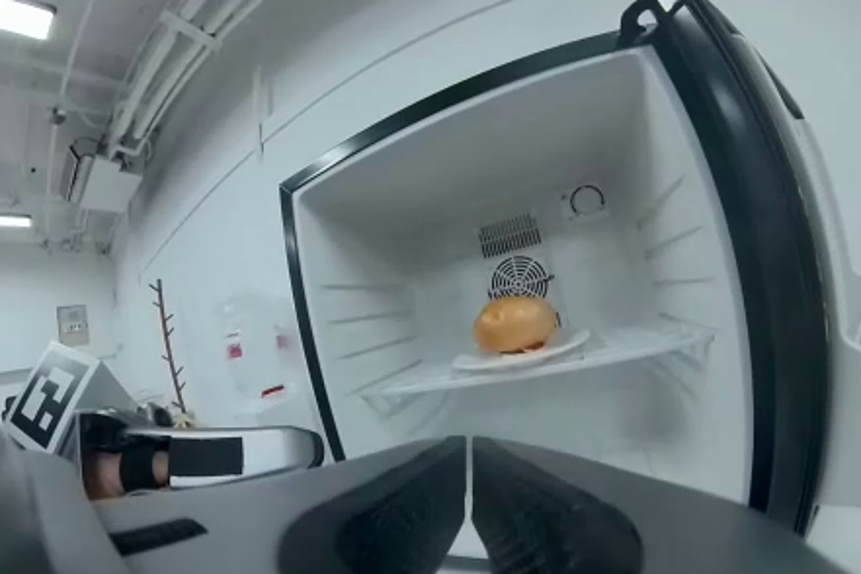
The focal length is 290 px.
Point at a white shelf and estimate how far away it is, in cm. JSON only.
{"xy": [656, 352], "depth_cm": 21.9}
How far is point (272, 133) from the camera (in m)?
1.276
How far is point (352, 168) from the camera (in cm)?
27.6
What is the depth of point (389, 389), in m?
0.305
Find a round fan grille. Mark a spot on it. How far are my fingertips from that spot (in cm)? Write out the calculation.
Where the fingertips would meet: pixel (454, 428), depth ~ 10.7 cm
Round fan grille: pixel (522, 276), depth ~ 42.1 cm
Ahead = object depth - fingertip depth = 42.1 - 10.7 = 31.4 cm
Right of the fingertips ~ 7.9 cm
Down from the fingertips ~ -7.2 cm
Straight-line distance = sqrt(ahead**2 + right**2 + down**2) = sqrt(31.4**2 + 7.9**2 + (-7.2)**2) = 33.2 cm
